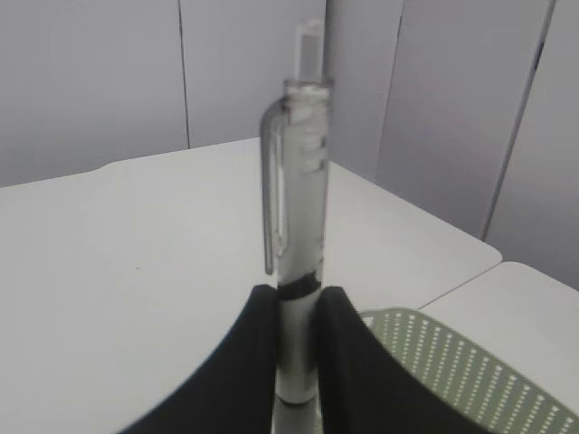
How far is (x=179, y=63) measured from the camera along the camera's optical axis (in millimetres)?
967

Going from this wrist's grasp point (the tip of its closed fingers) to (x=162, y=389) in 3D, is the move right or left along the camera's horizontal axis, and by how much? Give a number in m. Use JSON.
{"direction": "left", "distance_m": 0.123}

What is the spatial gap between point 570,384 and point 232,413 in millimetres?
521

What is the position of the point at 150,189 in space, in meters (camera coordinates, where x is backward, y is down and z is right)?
(-0.780, -0.022, -0.243)

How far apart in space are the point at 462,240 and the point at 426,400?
26.95 inches

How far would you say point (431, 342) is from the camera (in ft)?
1.327

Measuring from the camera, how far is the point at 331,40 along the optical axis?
116.7 cm

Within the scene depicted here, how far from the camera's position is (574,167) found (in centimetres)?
72.0

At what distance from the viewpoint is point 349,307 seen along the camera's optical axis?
0.104 metres

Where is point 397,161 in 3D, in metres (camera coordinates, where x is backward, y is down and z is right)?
(-1.079, -0.098, 0.261)

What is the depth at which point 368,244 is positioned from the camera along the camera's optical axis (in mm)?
675

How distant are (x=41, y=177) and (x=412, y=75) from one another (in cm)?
81.7

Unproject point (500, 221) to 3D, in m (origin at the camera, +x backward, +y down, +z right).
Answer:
(-0.849, 0.038, 0.399)

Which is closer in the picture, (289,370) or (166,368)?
(289,370)

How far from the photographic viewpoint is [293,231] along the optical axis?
0.104 m

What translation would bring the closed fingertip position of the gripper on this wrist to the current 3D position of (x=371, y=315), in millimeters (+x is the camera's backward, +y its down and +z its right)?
(-278, 70, 71)

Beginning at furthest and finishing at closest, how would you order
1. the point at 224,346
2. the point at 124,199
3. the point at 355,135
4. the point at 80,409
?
the point at 355,135 > the point at 124,199 > the point at 80,409 > the point at 224,346

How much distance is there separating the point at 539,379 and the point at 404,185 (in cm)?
64.3

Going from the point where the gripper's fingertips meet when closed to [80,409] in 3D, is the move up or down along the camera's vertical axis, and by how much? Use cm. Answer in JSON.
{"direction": "down", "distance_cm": 15.3}

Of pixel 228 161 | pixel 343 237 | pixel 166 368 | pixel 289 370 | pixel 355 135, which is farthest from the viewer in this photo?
pixel 355 135

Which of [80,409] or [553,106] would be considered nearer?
[80,409]

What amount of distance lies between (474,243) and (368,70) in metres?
0.562

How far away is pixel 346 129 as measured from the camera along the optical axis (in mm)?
1211

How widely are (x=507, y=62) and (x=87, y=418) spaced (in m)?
0.806

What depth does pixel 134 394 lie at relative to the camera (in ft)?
1.367

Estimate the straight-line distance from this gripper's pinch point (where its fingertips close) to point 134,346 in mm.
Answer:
402

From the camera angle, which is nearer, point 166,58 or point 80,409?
point 80,409
